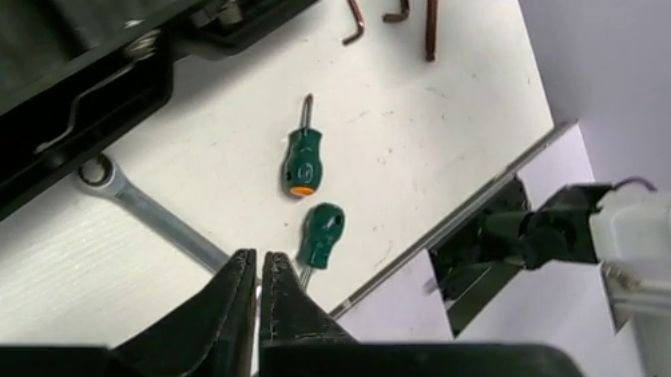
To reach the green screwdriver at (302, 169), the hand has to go right.
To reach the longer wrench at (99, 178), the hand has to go left.
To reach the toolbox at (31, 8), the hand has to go left.
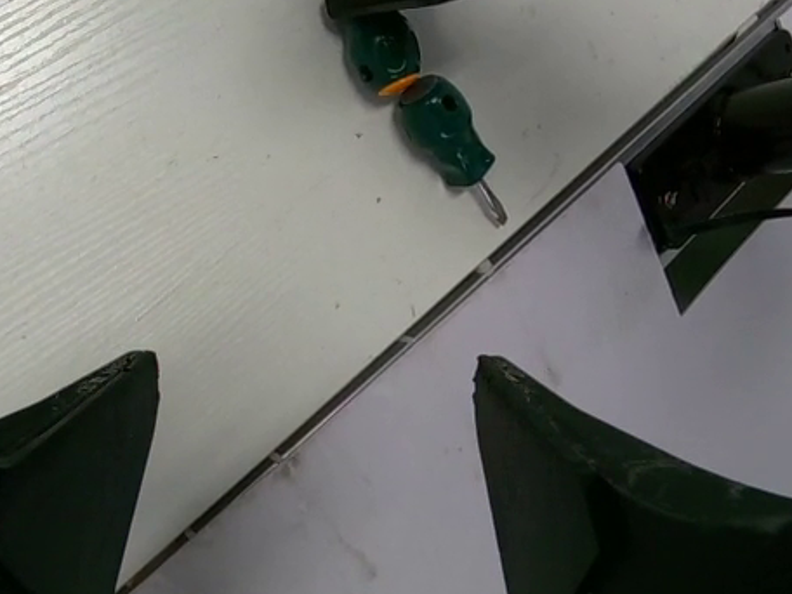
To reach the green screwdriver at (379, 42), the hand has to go right.
